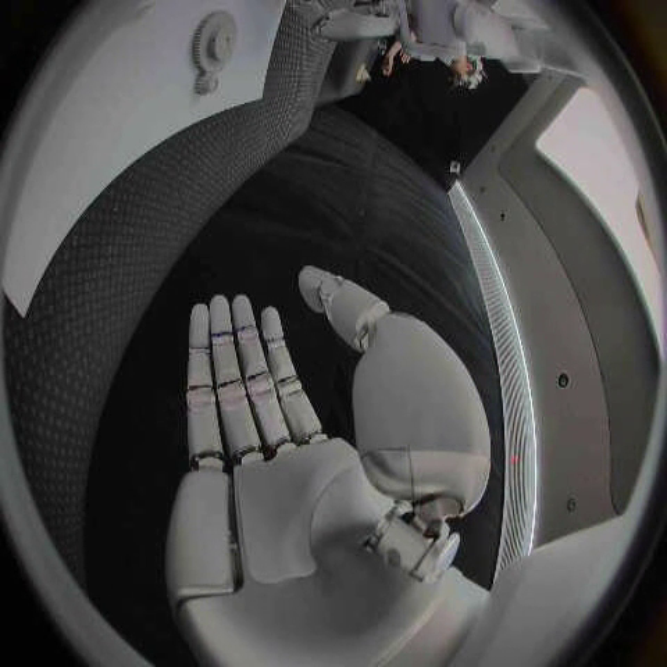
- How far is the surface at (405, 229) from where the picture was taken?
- approx. 1251 mm
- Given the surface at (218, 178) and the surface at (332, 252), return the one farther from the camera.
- the surface at (332, 252)
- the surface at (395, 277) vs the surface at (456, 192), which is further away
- the surface at (456, 192)
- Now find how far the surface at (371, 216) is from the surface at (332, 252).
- approx. 475 mm
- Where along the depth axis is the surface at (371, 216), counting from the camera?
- approx. 1134 mm
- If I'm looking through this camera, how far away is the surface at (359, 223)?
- approx. 1050 mm
